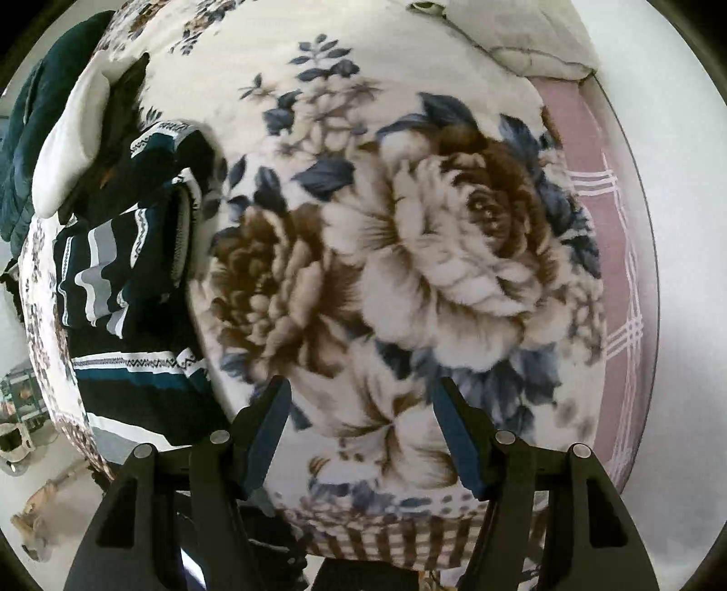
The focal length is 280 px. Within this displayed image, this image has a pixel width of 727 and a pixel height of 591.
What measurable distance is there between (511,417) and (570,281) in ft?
0.306

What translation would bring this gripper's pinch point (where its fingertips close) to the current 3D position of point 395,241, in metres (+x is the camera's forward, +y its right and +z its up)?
(0.020, 0.016, 0.072)

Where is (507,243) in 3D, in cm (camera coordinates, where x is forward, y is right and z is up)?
(14.1, 8.1, 3.6)

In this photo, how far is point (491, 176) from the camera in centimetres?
13.8

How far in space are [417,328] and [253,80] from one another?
0.212 metres

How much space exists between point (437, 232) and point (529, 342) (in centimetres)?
8.4

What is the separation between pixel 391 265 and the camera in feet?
0.491

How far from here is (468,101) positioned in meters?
0.127

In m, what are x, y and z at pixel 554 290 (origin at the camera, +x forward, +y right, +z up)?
(0.137, 0.112, 0.010)

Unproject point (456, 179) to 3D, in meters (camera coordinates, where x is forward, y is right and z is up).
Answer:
(0.141, 0.052, 0.072)

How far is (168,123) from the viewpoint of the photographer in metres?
0.159

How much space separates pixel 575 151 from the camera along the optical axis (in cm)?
12.3

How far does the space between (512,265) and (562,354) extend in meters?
0.067

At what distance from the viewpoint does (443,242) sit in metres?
0.147

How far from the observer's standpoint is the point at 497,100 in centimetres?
12.4

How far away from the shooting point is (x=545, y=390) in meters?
0.146

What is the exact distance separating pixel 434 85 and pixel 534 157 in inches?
2.99

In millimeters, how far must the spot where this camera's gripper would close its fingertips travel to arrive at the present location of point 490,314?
79

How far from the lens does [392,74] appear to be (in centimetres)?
13.1

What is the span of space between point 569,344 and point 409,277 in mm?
111
